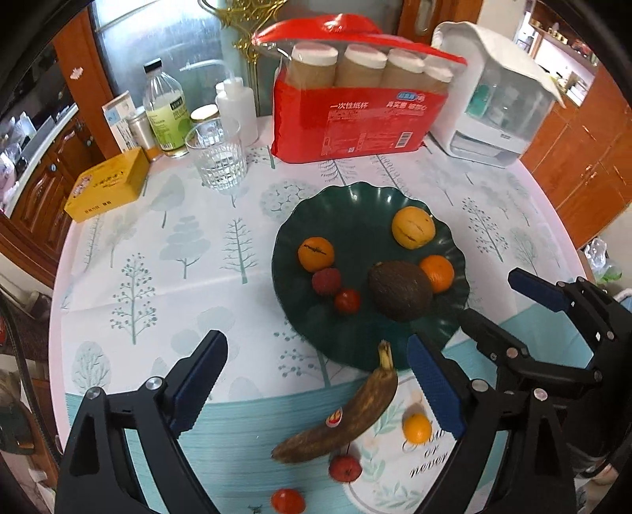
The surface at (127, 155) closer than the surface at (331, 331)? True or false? False
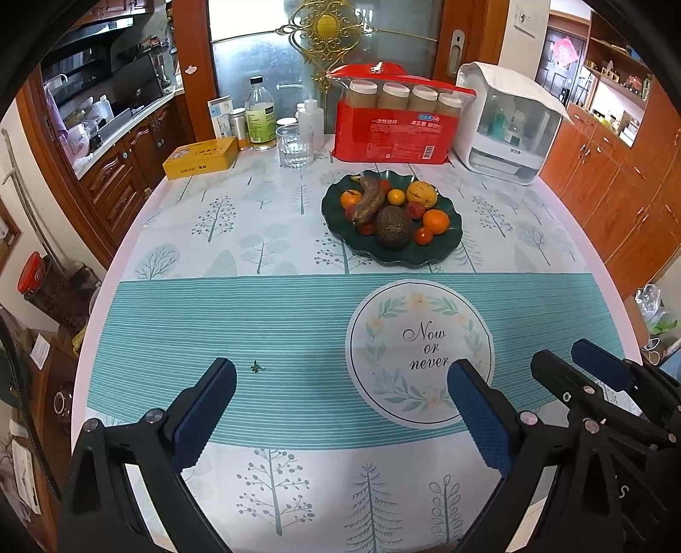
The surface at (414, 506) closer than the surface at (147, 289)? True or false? True
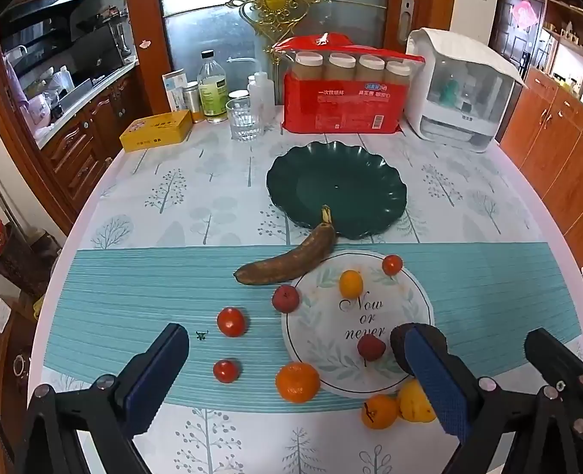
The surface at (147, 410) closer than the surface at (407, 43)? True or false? True
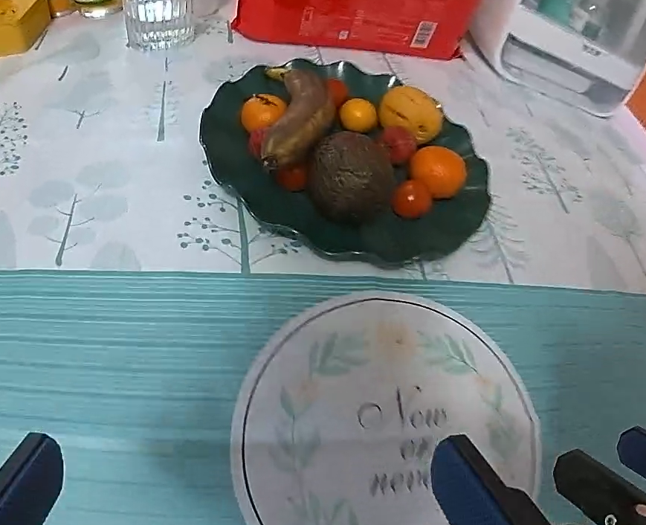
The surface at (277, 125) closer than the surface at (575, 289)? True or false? True
